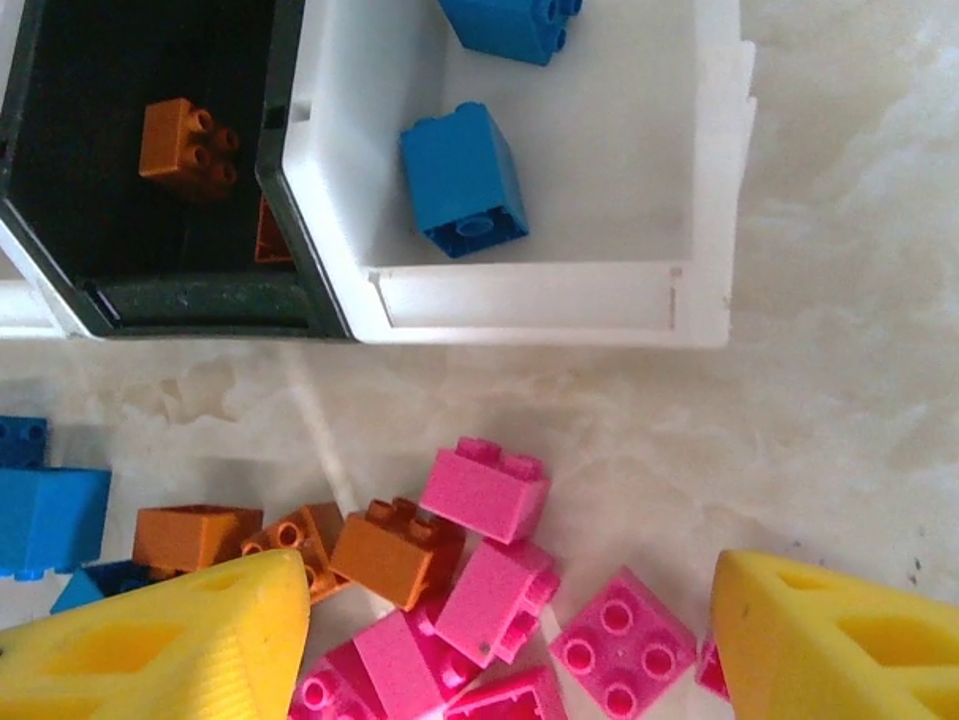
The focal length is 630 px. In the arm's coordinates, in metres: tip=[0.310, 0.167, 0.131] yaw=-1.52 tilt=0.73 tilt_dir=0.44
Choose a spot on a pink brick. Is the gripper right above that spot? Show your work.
Pink brick: pixel (500, 594)
Where the gripper would land: (625, 527)
Gap right in the picture ≈ -0.032 m
Gap up in the picture ≈ -0.017 m
Picture right, in the arm's axes = (cos(yaw), sin(yaw)) = (cos(-1.52), sin(-1.52)) = (0.051, -0.999)
Picture up, in the arm's axes = (-sin(yaw), cos(yaw)) = (0.999, 0.051)
Move = gap right * picture right + gap up * picture up = -0.032 * (0.051, -0.999) + (-0.017) * (0.999, 0.051) = (-0.019, 0.031) m
New position = tip + move = (0.310, 0.167) + (-0.019, 0.031) = (0.291, 0.198) m
Length of the move = sqrt((-0.019)^2 + 0.031^2) = 0.036 m
Lined up (within 0.02 m)? 0.036 >= 0.02, so no
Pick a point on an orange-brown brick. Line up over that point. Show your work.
Orange-brown brick: pixel (402, 554)
Where the gripper would land: (625, 527)
Gap right in the picture ≈ -0.064 m
Gap up in the picture ≈ -0.007 m
Picture right, in the arm's axes = (cos(yaw), sin(yaw)) = (cos(-1.52), sin(-1.52)) = (0.051, -0.999)
Picture up, in the arm's axes = (-sin(yaw), cos(yaw)) = (0.999, 0.051)
Move = gap right * picture right + gap up * picture up = -0.064 * (0.051, -0.999) + (-0.007) * (0.999, 0.051) = (-0.010, 0.064) m
New position = tip + move = (0.310, 0.167) + (-0.010, 0.064) = (0.300, 0.231) m
Length of the move = sqrt((-0.010)^2 + 0.064^2) = 0.065 m
Lined up to begin with (within 0.02 m)? 0.065 >= 0.02, so no
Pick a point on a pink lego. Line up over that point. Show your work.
Pink lego: pixel (624, 648)
Where the gripper would land: (625, 527)
Gap right in the picture ≈ 0.001 m
Gap up in the picture ≈ -0.033 m
Picture right, in the arm's axes = (cos(yaw), sin(yaw)) = (cos(-1.52), sin(-1.52)) = (0.051, -0.999)
Picture up, in the arm's axes = (-sin(yaw), cos(yaw)) = (0.999, 0.051)
Move = gap right * picture right + gap up * picture up = 0.001 * (0.051, -0.999) + (-0.033) * (0.999, 0.051) = (-0.033, -0.003) m
New position = tip + move = (0.310, 0.167) + (-0.033, -0.003) = (0.277, 0.164) m
Length of the move = sqrt((-0.033)^2 + (-0.003)^2) = 0.033 m
Lined up to begin with (within 0.02 m)? 0.033 >= 0.02, so no
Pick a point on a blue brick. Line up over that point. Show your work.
Blue brick: pixel (508, 8)
Where the gripper would land: (625, 527)
Gap right in the picture ≈ -0.026 m
Gap up in the picture ≈ 0.175 m
Picture right, in the arm's axes = (cos(yaw), sin(yaw)) = (cos(-1.52), sin(-1.52)) = (0.051, -0.999)
Picture up, in the arm's axes = (-sin(yaw), cos(yaw)) = (0.999, 0.051)
Move = gap right * picture right + gap up * picture up = -0.026 * (0.051, -0.999) + 0.175 * (0.999, 0.051) = (0.173, 0.035) m
New position = tip + move = (0.310, 0.167) + (0.173, 0.035) = (0.483, 0.202) m
Length of the move = sqrt(0.173^2 + 0.035^2) = 0.177 m
Lined up to begin with (within 0.02 m)? 0.177 >= 0.02, so no
